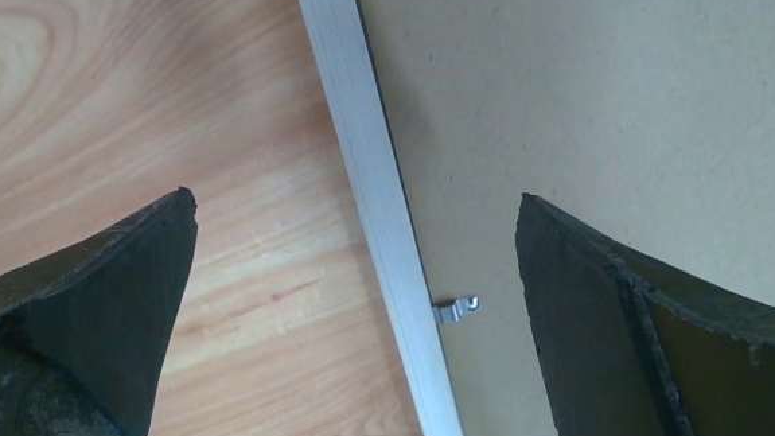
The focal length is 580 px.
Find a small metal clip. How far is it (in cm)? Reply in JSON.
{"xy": [450, 311], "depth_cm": 22.2}
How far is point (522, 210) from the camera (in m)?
0.143
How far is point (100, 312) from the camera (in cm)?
9.3
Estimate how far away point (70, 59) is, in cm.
18.9
